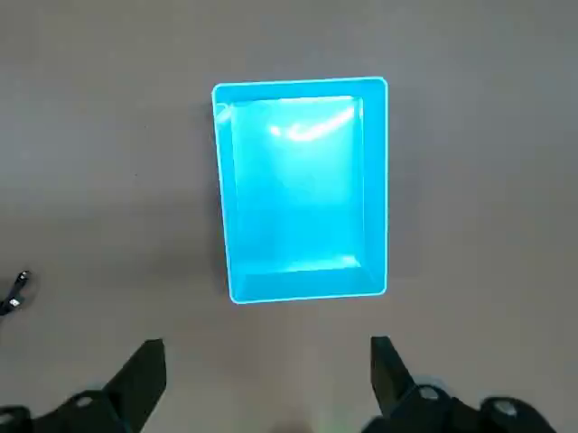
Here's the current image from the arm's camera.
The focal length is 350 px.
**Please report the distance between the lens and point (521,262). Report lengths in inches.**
It's roughly 25.1 inches from the lens.

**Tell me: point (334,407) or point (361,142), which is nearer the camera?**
That would be point (361,142).

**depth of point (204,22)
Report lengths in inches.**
Roughly 21.4 inches.

